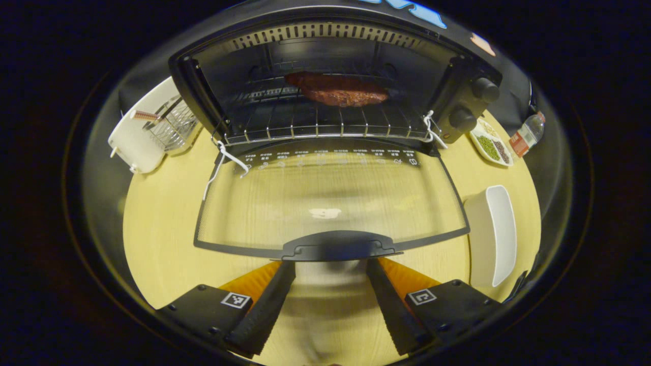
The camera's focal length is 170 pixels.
From the look of it, the point at (403, 275) is 9 cm from the camera.
From the look of it, the point at (253, 260) is 14 cm from the camera.
From the look of it, the point at (239, 135) is 17 cm from the camera.
From the look of it, the point at (320, 287) is 13 cm from the camera.
From the look of it, the point at (261, 283) is 9 cm from the camera.
